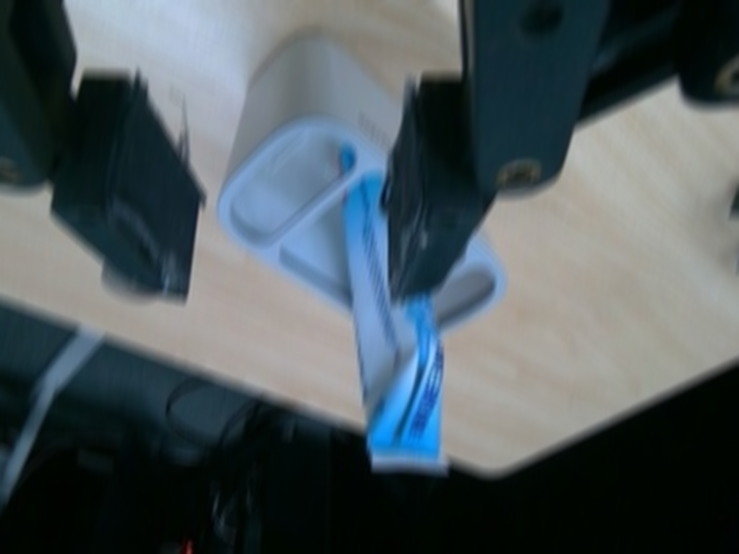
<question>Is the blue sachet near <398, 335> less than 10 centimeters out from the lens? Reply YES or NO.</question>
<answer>NO</answer>
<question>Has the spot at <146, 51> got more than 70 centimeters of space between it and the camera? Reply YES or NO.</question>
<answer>NO</answer>
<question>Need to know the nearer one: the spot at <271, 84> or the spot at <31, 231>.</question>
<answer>The spot at <271, 84>, by the look of it.</answer>
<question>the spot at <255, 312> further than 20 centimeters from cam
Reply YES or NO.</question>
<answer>YES</answer>
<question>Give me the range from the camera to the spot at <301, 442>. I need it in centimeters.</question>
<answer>It's 174.4 centimeters away.</answer>
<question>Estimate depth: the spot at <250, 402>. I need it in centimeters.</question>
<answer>It's about 168.8 centimeters away.</answer>
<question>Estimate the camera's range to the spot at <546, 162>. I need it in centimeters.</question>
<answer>Depth: 6.8 centimeters.</answer>
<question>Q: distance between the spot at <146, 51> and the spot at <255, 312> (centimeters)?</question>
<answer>roughly 22.6 centimeters</answer>
